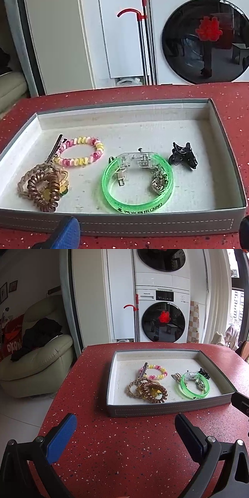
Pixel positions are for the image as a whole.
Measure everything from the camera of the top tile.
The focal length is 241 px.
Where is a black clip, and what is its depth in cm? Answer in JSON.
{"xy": [183, 156], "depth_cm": 27.7}
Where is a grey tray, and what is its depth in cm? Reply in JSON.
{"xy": [102, 225], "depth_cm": 20.1}
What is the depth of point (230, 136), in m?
0.33
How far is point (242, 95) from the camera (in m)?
0.43
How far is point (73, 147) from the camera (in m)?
0.33
